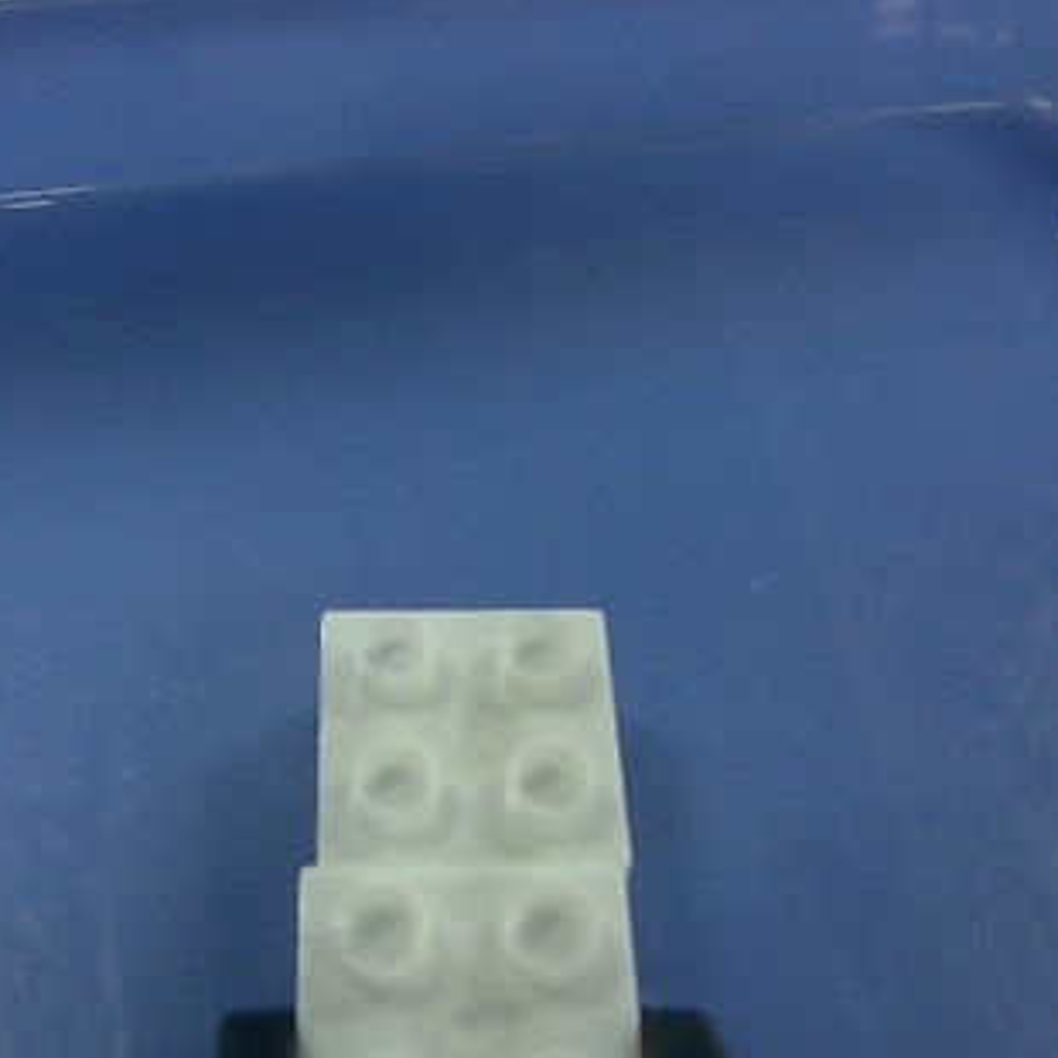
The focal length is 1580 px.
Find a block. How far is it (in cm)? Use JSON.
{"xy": [465, 725], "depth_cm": 16.9}
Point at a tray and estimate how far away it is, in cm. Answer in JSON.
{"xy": [882, 291], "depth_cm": 23.7}
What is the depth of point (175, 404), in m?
0.226
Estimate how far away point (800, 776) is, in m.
0.187
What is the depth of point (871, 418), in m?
0.221
